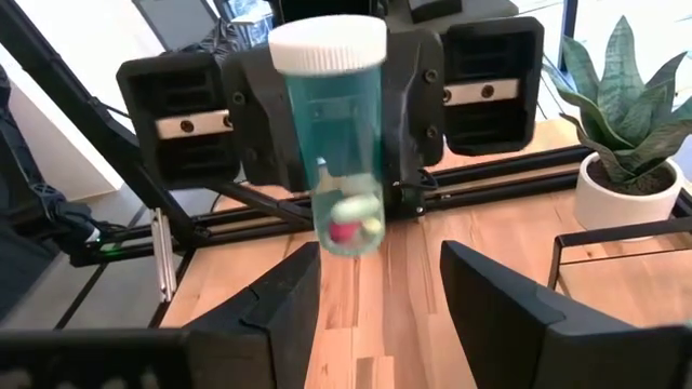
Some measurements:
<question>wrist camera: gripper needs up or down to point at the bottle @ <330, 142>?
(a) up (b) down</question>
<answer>(a) up</answer>
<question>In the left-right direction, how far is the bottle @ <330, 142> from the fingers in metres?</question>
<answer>left: 0.017 meters</answer>
